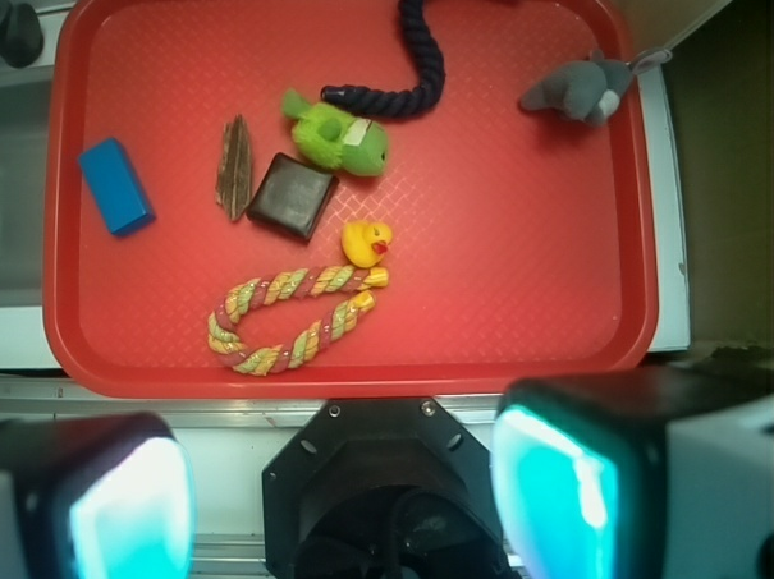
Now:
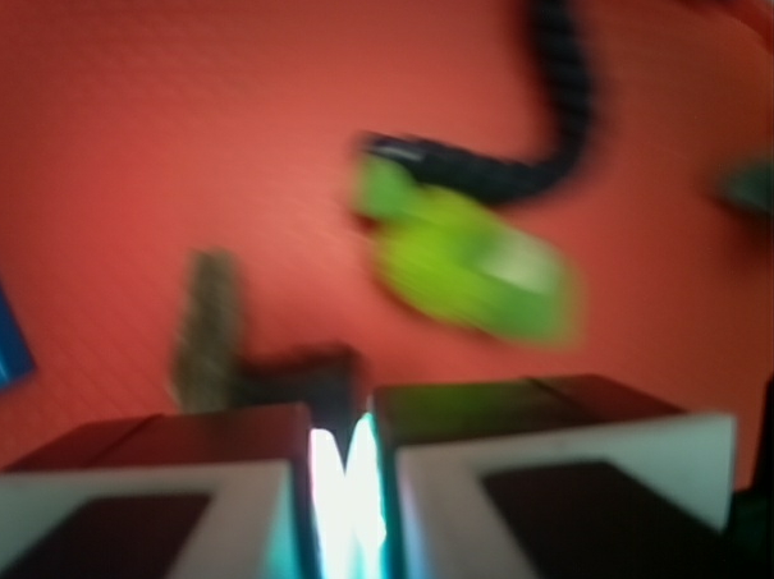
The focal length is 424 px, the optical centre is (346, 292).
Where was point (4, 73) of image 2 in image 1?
[135, 65]
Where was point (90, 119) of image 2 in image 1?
[183, 87]
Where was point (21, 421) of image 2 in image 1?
[142, 243]
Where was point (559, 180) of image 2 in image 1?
[421, 103]
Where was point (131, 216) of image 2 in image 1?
[205, 134]
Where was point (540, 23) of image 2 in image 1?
[408, 28]
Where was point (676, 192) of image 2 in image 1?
[495, 109]
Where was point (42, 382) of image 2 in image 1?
[156, 221]
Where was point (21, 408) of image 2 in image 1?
[142, 236]
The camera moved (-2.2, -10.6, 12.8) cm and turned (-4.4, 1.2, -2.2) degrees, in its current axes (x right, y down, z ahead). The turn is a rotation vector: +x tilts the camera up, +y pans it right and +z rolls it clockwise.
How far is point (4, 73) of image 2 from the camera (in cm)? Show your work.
Match in image 1: (135, 65)
Lens distortion: too large to triangulate
Depth: about 14.0 cm
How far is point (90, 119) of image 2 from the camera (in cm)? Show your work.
Match in image 1: (183, 87)
Lens distortion: too large to triangulate
Depth: about 14.3 cm
